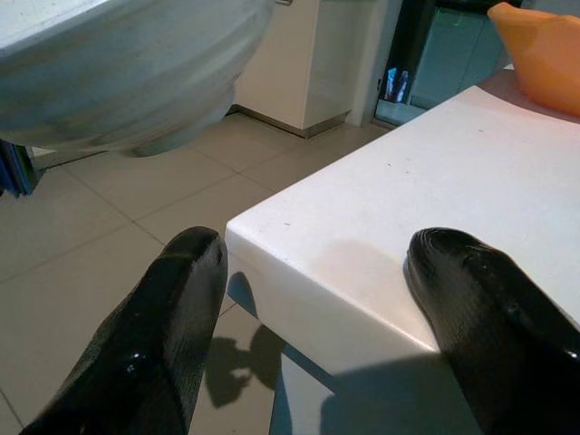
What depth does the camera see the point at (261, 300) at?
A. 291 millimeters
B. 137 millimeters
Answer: B. 137 millimeters
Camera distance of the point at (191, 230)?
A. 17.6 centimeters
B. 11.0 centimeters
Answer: B. 11.0 centimeters
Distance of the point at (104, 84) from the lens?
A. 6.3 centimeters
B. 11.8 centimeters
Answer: B. 11.8 centimeters
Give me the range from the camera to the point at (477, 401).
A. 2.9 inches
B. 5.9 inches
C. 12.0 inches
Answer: A. 2.9 inches
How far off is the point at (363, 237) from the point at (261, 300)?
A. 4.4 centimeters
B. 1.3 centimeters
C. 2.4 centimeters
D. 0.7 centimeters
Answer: A. 4.4 centimeters
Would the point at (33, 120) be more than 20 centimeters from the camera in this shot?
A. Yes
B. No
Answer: B. No
